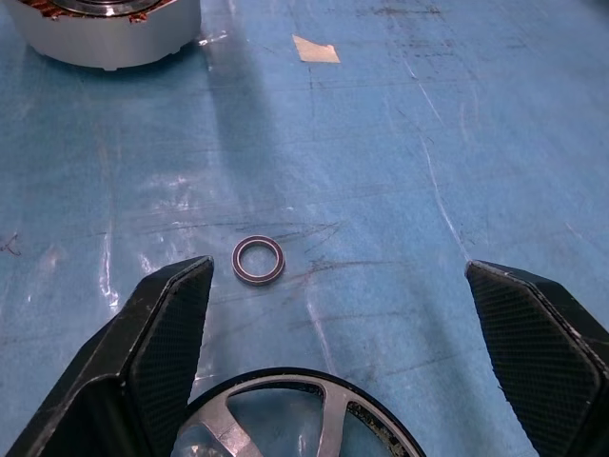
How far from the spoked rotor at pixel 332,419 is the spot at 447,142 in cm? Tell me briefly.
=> About 15.6 cm apart.
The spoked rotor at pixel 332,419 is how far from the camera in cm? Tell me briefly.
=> 11.2 cm, roughly.
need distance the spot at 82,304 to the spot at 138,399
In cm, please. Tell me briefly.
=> 8.6 cm
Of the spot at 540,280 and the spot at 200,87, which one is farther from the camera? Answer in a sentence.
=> That would be the spot at 200,87.
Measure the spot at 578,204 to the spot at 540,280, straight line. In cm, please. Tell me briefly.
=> approx 14.9 cm
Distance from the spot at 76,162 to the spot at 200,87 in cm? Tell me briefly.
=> Roughly 7.4 cm.
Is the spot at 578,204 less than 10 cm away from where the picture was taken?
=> No.
